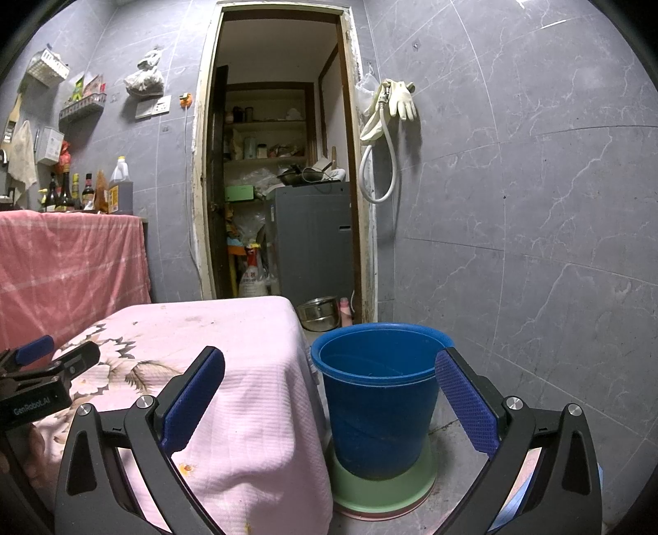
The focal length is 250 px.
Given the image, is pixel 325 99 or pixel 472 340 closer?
pixel 472 340

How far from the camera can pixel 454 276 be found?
0.761 meters

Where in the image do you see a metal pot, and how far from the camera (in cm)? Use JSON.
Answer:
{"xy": [318, 313], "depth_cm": 125.0}

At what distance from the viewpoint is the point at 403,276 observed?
1079 millimetres

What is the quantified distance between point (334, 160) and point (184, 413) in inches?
79.16

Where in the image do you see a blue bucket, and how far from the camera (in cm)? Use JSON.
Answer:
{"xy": [377, 395], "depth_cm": 32.9}

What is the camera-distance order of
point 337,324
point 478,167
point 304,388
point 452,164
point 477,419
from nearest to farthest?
point 477,419
point 304,388
point 478,167
point 452,164
point 337,324

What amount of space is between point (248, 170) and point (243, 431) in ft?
7.209

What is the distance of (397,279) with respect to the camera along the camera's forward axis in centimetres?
112.1

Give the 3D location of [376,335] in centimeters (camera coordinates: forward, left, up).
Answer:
(56.4, -11.5, -14.1)

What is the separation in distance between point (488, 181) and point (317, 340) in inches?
24.02

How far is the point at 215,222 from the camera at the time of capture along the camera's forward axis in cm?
163.0

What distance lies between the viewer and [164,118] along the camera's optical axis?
749 millimetres

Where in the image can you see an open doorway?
(284, 184)

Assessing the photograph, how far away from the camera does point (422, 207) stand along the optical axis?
88.3 centimetres

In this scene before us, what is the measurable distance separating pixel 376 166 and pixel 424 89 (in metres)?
0.414

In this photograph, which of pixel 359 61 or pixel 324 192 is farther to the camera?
pixel 324 192

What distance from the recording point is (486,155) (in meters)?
0.540

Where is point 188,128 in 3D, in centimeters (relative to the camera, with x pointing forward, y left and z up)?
(79.9, 56.7, 59.9)

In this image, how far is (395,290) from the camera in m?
1.157
